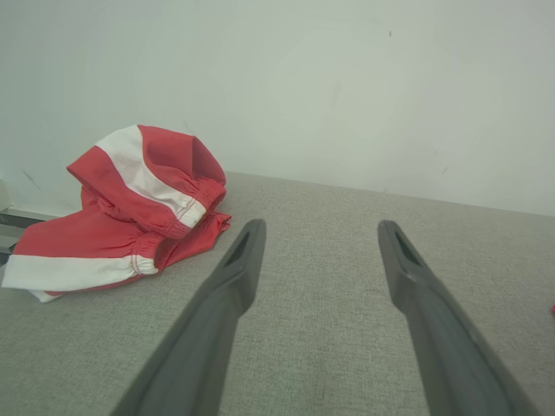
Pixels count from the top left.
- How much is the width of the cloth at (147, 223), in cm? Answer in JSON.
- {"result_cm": 10.9}
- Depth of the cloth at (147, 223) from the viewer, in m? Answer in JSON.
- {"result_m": 0.238}
